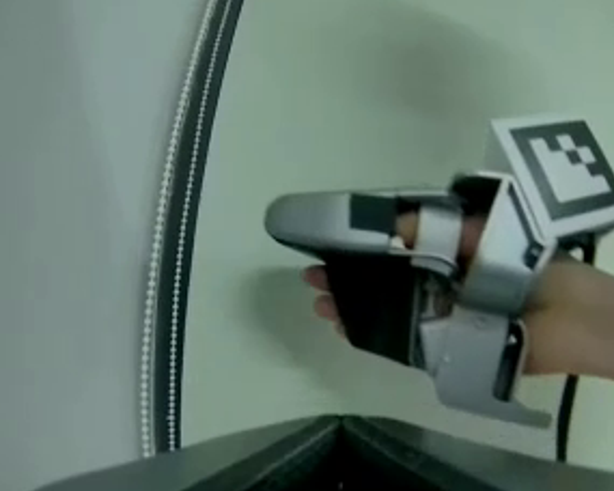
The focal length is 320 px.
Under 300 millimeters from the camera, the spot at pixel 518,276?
yes
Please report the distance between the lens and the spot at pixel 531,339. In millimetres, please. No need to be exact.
about 149 millimeters
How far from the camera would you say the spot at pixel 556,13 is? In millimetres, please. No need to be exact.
about 389 millimeters
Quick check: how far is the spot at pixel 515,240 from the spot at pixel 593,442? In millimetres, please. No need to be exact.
about 437 millimeters
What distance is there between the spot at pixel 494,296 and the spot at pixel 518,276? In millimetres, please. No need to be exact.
about 16 millimeters
